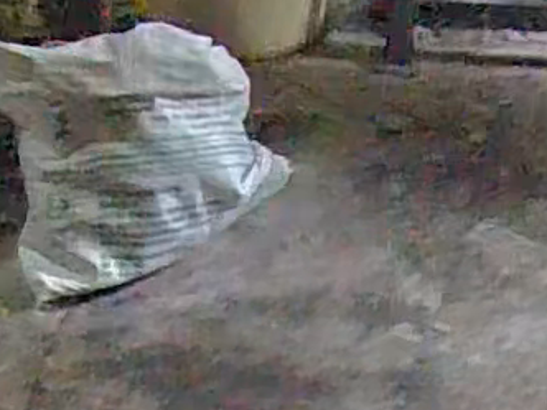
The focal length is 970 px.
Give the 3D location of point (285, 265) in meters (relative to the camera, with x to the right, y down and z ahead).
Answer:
(0.016, 0.077, 1.223)

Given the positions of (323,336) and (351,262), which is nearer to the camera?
(323,336)

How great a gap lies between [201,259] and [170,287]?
5.6cm

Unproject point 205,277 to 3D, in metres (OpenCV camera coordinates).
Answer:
(-0.084, 0.089, 1.194)

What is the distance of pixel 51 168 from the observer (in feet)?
3.763

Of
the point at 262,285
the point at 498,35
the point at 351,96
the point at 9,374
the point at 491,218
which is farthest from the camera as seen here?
the point at 498,35

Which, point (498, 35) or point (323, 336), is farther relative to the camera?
point (498, 35)

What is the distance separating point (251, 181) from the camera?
4.057ft

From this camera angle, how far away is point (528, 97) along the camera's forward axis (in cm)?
166.0

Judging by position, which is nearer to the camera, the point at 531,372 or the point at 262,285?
the point at 531,372

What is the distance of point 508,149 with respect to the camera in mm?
1514

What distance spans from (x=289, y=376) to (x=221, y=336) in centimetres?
10.2

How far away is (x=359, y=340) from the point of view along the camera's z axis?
1128 mm

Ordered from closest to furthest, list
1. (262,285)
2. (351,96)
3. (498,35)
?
1. (262,285)
2. (351,96)
3. (498,35)

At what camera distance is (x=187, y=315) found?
1.147 m

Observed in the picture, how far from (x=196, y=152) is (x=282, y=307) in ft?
0.707

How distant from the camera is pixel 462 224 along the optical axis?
4.448ft

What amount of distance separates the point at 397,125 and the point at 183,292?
1.808 ft

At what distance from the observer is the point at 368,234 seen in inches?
51.79

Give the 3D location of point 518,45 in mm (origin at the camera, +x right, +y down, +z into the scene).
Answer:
(482, -315, 1902)

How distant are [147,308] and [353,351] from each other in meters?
0.251

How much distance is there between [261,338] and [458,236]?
364 millimetres

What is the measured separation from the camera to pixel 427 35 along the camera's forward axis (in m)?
1.912
